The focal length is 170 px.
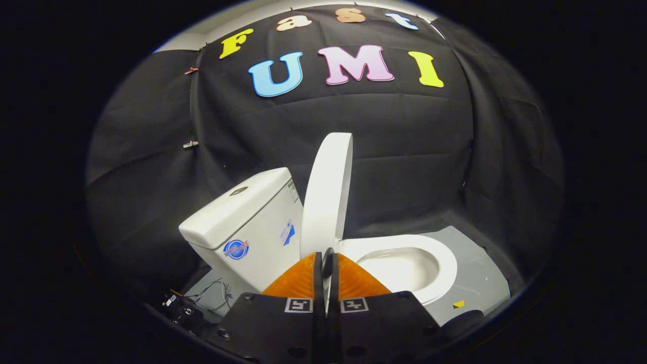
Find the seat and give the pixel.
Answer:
(440, 263)

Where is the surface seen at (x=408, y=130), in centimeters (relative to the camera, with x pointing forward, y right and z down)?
(72.8, 41.0, -33.9)

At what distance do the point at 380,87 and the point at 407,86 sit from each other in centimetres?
15.7

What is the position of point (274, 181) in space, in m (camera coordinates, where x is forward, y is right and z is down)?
(0.388, -0.130, -0.021)

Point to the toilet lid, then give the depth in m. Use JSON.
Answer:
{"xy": [328, 192], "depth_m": 0.148}

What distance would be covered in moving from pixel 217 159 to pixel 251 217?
0.901 m

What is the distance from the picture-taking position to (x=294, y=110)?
745mm

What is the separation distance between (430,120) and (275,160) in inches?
34.87

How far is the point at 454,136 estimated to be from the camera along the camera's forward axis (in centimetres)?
69.8

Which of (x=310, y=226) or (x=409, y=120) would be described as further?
(x=409, y=120)

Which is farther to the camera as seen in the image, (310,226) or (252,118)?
(252,118)

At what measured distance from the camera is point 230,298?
595mm

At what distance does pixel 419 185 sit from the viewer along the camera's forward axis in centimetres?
84.9

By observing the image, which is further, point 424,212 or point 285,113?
point 424,212

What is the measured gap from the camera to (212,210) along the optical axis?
25.8 centimetres

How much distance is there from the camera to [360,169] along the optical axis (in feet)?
2.781

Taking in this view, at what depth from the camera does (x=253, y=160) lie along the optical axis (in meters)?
0.892

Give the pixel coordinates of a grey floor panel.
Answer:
(480,278)

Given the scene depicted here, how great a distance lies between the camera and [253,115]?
766 mm

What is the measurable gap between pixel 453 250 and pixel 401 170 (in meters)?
0.619
